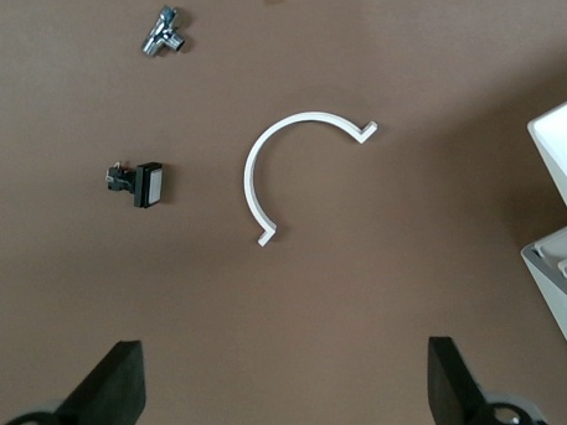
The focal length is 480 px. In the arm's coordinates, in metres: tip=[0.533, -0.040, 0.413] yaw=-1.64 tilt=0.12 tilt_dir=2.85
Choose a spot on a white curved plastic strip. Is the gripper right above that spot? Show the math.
White curved plastic strip: pixel (308, 117)
Where the gripper would land: (319, 147)
Offset right in the picture ≈ -0.013 m
Offset up in the picture ≈ 0.037 m
Picture right, in the arm's axes = (cos(yaw), sin(yaw)) = (cos(-1.64), sin(-1.64)) = (-0.069, -0.998)
Picture up, in the arm's axes = (-sin(yaw), cos(yaw)) = (0.998, -0.069)
Move = offset right × picture right + offset up × picture up = -0.013 × (-0.069, -0.998) + 0.037 × (0.998, -0.069) = (0.038, 0.010) m
Target = tip + move = (0.533, -0.040) + (0.038, 0.010) = (0.571, -0.030) m
Distance to move = √(0.038² + 0.010²) = 0.039 m
Lined up (within 0.02 m)? 0.039 ≥ 0.02, so no
